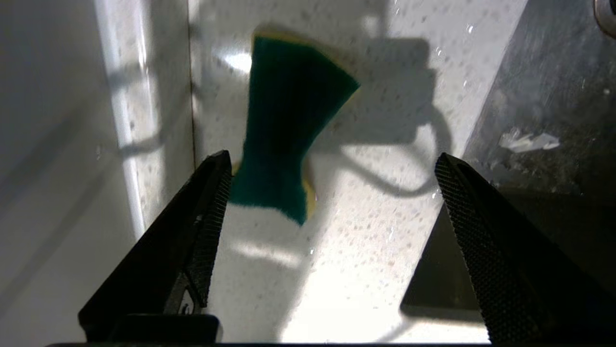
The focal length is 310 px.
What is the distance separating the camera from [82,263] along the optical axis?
5.56 inches

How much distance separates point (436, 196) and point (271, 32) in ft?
0.468

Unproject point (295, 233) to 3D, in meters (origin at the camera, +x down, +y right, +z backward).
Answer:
(0.039, -0.009, -0.221)

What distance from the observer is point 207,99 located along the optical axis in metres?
0.184

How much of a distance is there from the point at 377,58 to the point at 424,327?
0.217 metres

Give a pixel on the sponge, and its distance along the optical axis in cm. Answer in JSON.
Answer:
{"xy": [288, 126], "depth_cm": 17.0}

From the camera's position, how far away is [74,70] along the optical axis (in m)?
0.120

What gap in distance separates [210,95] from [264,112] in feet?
0.133

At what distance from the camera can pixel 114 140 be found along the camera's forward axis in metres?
0.151

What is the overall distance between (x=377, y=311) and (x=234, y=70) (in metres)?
0.207

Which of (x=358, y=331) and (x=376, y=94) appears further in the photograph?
(x=358, y=331)

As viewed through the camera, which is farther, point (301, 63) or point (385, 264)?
point (385, 264)

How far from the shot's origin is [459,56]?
0.556ft

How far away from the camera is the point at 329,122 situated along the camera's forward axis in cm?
18.3

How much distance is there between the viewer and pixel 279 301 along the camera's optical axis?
24.8 cm

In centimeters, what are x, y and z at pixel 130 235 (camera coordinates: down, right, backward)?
(3.3, -10.3, -17.8)

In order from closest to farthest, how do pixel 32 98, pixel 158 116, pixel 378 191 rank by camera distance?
pixel 32 98
pixel 158 116
pixel 378 191

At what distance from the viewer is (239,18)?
0.540 feet
